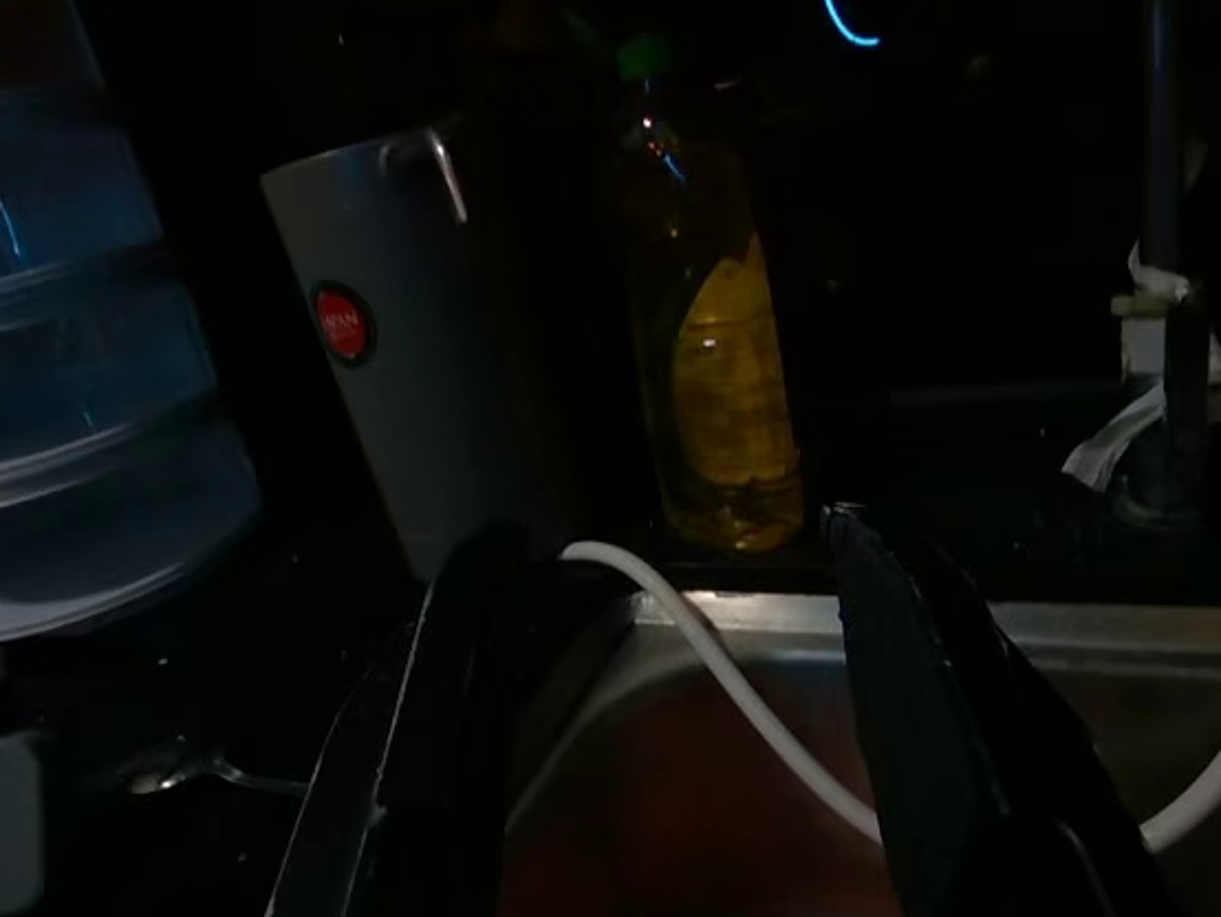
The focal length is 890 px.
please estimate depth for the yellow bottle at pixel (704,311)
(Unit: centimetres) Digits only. 44.1
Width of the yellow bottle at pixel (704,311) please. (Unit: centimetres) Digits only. 7.0
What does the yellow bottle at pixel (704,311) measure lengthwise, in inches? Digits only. 10.1
